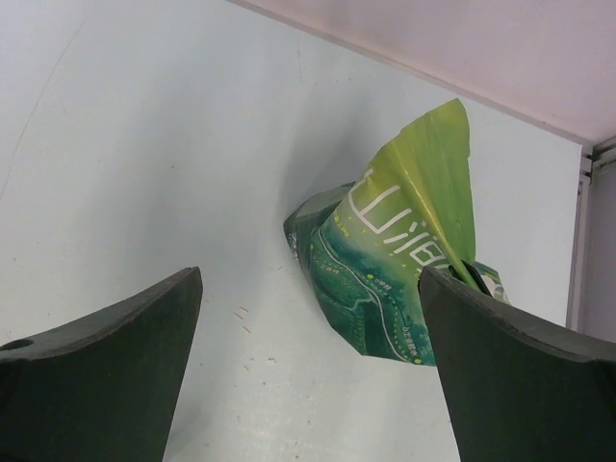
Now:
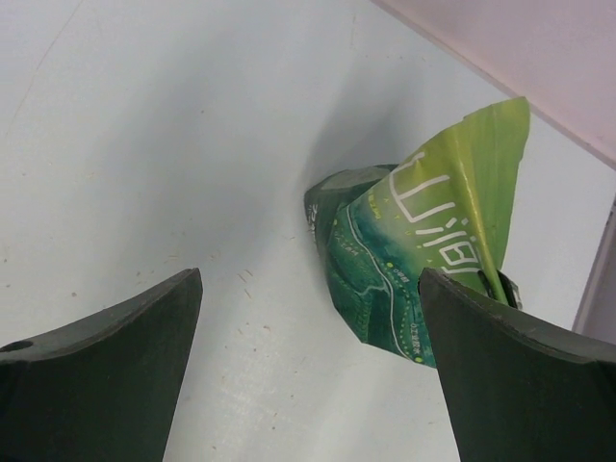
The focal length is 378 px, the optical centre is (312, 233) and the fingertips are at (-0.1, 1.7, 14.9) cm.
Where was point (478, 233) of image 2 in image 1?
[437, 232]
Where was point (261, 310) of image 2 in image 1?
[263, 343]
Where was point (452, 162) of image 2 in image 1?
[398, 172]
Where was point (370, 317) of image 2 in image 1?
[364, 329]
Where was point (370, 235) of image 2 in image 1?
[344, 252]
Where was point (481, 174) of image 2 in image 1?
[433, 177]
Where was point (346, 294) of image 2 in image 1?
[337, 311]
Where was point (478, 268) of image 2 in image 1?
[448, 263]
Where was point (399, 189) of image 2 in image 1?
[359, 205]
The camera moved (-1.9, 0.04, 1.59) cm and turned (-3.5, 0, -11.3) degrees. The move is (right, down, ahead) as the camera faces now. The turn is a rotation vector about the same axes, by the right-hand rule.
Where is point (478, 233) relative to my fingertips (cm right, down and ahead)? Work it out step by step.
In image 1: (437, 232)
Lens distortion: small
Without the rotation = (437, 232) rotated by (3.5, 0, 11.3) degrees = (437, 234)
Disparity in x = 437 - 478 = -41 px
Pixels from centre = 437 - 312 = 125 px
Depth = (focal length * move right - pixels from centre * move ahead) / disparity = (378 * (-1.9) - 125 * 1.59) / (-41) = (-718.2 - 198.75) / (-41) = -916.95 / (-41) = 22.4 cm
Right of the camera = (x - centre x) * depth / focal length = (478 - 312) * 22.4 / 378 = 9.8 cm
Down from the camera = (y - centre y) * depth / focal length = (233 - 233) * 22.4 / 378 = 0.0 cm
From the fingertips = (right, down, depth) - fingertips = (9.8, 0.0, 22.4) - (-0.1, 1.7, 14.9) = (9.9, -1.7, 7.5) cm
If I closed now, would that point be between the fingertips? no
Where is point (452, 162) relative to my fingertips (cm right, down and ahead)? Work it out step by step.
In image 1: (398, 172)
Lens distortion: small
Without the rotation = (398, 172) rotated by (3.5, 0, 11.3) degrees = (412, 167)
Disparity in x = 412 - 452 = -40 px
Pixels from centre = 412 - 312 = 100 px
Depth = (focal length * move right - pixels from centre * move ahead) / disparity = (378 * (-1.9) - 100 * 1.59) / (-40) = (-718.2 - 159) / (-40) = -877.2 / (-40) = 21.9 cm
Right of the camera = (x - centre x) * depth / focal length = (452 - 312) * 21.9 / 378 = 8.1 cm
Down from the camera = (y - centre y) * depth / focal length = (162 - 233) * 21.9 / 378 = -4.1 cm
From the fingertips = (right, down, depth) - fingertips = (8.1, -4.1, 21.9) - (-0.1, 1.7, 14.9) = (8.2, -5.8, 7.0) cm
If I closed now, would that point be between the fingertips? no
